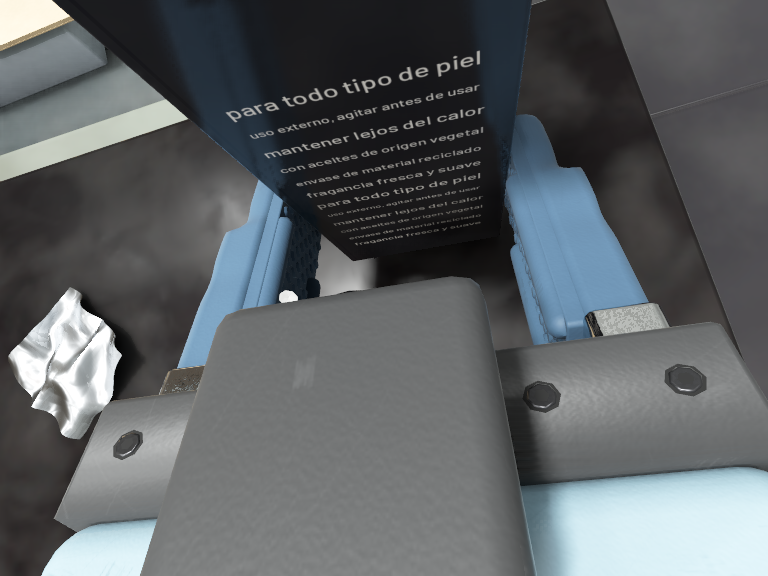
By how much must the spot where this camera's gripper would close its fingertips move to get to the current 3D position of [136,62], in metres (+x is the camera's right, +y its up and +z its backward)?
(-0.041, 0.000, 0.081)

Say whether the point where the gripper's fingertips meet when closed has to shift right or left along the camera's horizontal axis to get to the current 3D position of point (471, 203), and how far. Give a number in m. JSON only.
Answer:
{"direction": "right", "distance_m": 0.021}

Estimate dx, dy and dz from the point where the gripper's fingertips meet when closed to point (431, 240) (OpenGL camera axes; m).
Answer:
(0.012, -0.015, -0.035)

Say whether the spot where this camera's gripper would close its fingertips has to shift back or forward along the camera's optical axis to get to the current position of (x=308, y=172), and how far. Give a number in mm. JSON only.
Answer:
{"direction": "back", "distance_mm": 37}

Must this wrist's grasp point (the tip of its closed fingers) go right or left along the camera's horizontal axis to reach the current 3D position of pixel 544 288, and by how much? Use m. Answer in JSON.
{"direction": "right", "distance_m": 0.024}

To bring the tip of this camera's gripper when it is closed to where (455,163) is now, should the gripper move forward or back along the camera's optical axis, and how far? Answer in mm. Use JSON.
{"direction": "back", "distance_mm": 31}

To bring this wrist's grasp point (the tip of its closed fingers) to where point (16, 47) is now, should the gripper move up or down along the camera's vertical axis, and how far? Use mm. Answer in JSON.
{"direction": "up", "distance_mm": 128}

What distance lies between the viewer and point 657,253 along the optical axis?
207mm

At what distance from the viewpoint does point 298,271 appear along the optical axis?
138 mm

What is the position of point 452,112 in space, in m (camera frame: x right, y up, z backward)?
(0.013, 0.034, -0.100)

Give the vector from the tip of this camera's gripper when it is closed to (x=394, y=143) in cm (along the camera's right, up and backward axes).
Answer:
(-0.3, -0.1, 4.6)

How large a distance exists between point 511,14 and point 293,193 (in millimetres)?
70

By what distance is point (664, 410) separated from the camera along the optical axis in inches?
2.47

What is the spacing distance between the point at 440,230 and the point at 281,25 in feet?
0.38

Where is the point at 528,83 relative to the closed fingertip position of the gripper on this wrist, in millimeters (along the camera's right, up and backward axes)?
(59, 59, -73)

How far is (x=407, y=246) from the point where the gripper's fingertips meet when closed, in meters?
0.04

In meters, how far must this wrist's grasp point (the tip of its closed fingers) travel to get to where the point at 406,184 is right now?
0.02

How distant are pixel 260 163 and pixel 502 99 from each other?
52 millimetres

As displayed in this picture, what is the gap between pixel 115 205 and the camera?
0.25 metres

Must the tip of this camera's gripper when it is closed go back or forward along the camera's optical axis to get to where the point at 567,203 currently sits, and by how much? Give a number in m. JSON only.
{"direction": "back", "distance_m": 0.047}
